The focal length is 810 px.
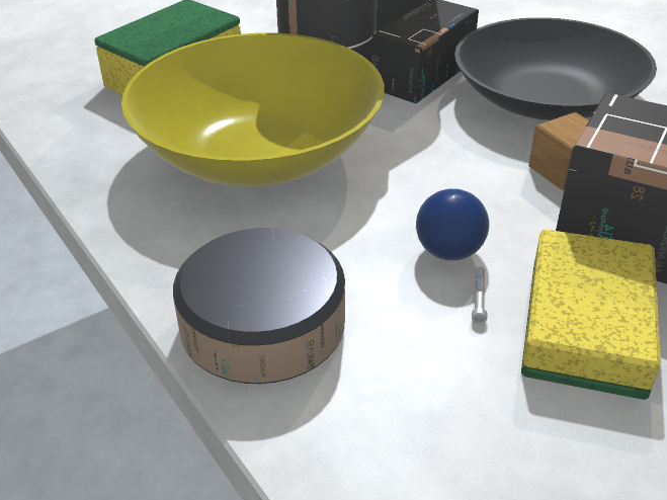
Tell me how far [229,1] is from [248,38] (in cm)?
19.0

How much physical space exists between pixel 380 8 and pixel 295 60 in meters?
0.121

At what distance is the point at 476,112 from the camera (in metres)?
0.584

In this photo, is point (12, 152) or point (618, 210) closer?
point (618, 210)

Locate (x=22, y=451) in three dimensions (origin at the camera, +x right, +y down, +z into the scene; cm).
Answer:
(-57.8, 37.6, 147.9)

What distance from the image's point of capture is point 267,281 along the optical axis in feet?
1.286

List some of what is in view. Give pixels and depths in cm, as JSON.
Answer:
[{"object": "bowl", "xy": [553, 66], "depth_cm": 62.6}, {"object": "bolt", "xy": [480, 298], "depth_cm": 42.5}, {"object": "ball", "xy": [452, 225], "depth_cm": 43.1}, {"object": "sponge", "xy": [593, 315], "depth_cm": 38.8}]

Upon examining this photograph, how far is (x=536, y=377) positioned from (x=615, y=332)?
41mm

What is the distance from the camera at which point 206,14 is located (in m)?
0.625

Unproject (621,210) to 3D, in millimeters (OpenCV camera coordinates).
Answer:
(150, -21, 429)

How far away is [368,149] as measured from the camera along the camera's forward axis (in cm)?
54.8

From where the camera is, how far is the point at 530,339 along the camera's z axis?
37.7 centimetres

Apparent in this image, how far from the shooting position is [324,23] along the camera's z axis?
57.0 cm

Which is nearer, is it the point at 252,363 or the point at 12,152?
the point at 252,363

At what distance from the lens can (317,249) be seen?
0.411m

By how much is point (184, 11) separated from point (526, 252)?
33.8 centimetres

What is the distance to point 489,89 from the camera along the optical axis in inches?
21.50
